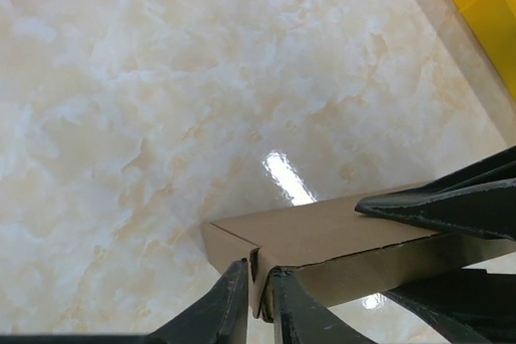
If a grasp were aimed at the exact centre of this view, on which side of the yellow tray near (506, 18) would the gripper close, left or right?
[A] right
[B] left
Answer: B
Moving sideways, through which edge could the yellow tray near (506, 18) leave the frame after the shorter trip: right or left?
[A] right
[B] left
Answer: A
